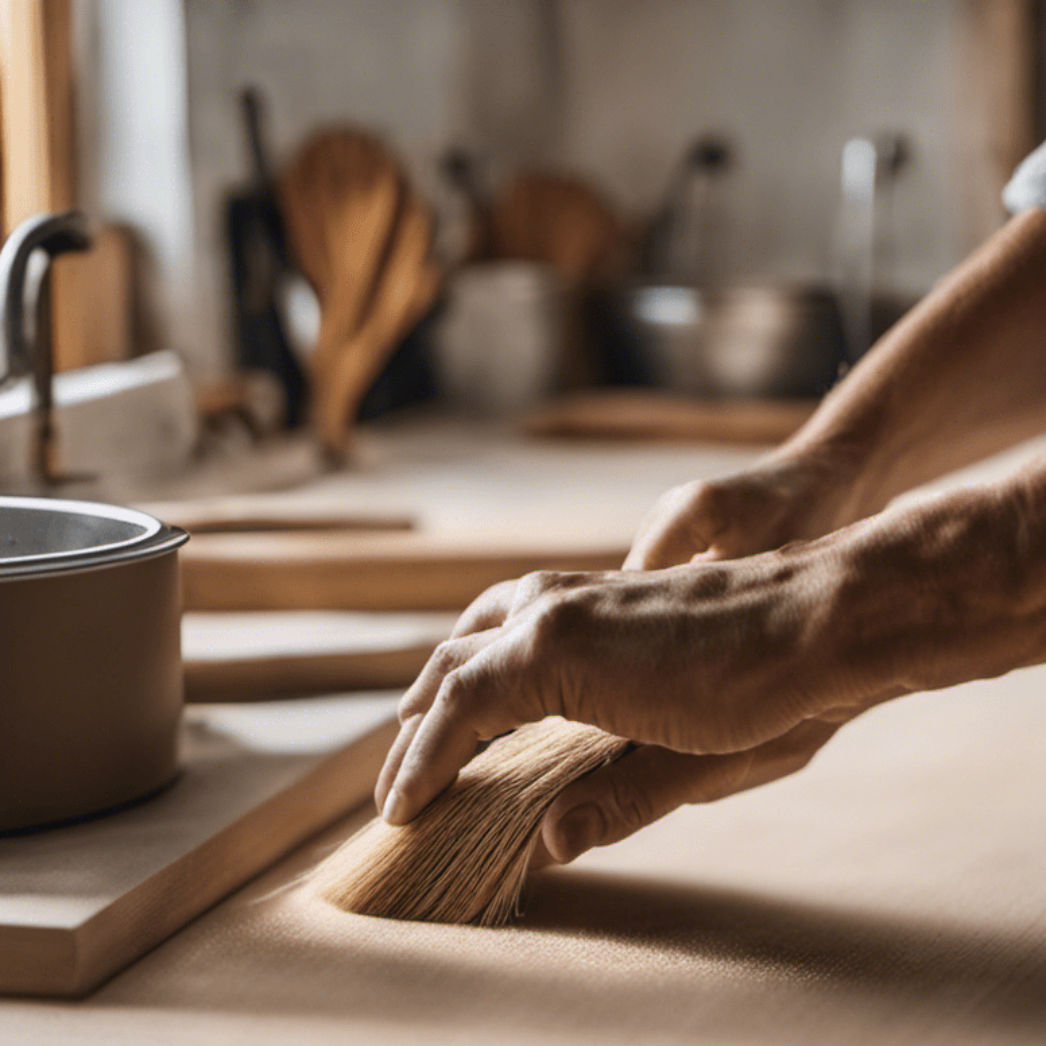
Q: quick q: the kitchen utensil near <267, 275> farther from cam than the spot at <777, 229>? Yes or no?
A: No.
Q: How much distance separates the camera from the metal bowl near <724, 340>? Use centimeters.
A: 237.5 centimeters.
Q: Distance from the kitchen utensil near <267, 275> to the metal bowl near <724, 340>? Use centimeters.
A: 45.5 centimeters.
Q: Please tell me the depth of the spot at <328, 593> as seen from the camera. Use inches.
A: 57.7 inches.
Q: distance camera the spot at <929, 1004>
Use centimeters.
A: 98.3 centimeters.
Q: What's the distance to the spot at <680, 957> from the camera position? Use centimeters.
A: 102.0 centimeters.
